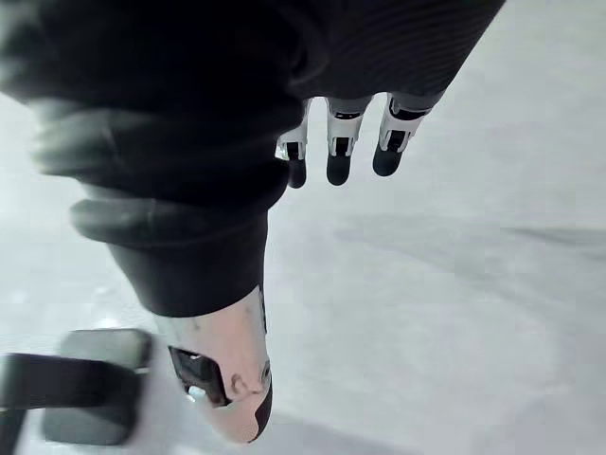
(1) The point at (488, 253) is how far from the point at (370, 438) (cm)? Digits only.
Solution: 14
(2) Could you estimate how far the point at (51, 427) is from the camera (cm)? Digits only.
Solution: 17
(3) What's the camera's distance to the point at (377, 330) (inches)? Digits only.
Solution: 7
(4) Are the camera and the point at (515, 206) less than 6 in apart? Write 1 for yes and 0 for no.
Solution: 0
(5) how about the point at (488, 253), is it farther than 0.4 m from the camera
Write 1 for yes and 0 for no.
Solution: 0
